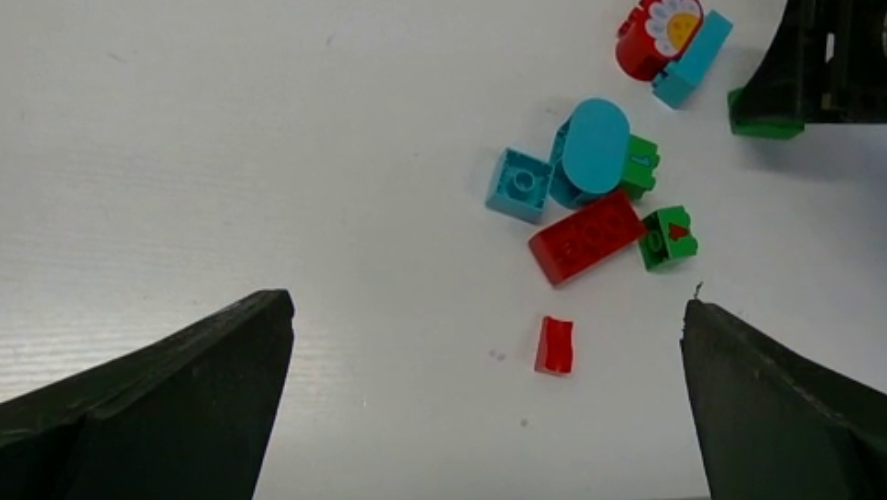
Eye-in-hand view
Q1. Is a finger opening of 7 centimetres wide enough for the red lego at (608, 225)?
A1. yes

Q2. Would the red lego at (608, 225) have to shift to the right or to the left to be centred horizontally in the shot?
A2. left

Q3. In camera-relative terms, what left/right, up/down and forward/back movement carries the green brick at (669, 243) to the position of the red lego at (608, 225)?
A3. left by 3.5 centimetres, up by 1.1 centimetres and forward by 0.5 centimetres

